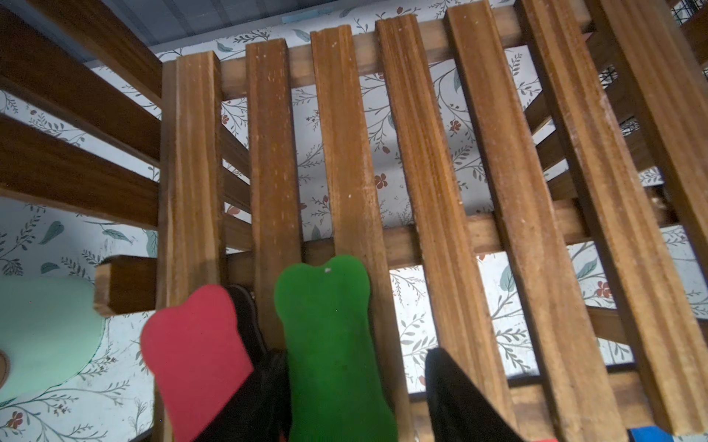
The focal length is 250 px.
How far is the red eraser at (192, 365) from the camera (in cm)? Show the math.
Physical size ≈ 3.5 cm
Opposite edges: (155, 380), (243, 345)
Apparent size = √((243 − 155)² + (380 − 345)²) = 95 px
Depth = focal length × physical size ÷ apparent size = 250 × 3.5 ÷ 95 = 9.2 cm
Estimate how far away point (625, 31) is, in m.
0.129
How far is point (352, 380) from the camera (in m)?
0.088
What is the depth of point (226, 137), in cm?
15.7
